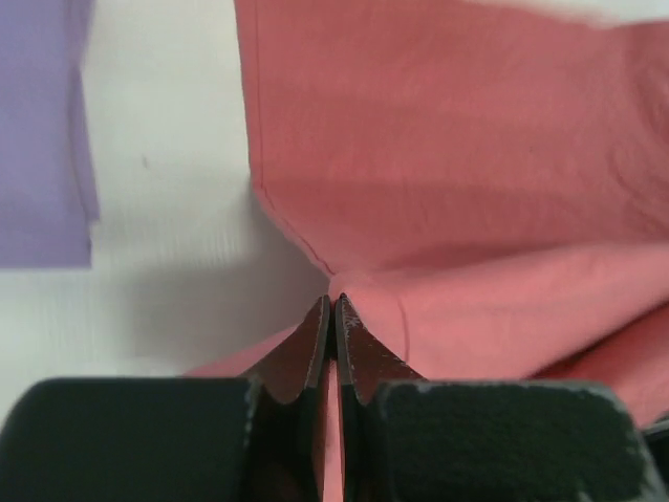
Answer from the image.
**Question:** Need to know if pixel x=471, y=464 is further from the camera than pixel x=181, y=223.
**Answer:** no

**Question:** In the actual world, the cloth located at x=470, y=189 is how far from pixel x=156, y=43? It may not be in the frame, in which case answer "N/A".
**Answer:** Straight line: 11.6 in.

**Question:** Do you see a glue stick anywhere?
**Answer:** no

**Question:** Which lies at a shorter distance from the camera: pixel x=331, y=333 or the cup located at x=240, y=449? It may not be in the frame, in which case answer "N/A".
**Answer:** N/A

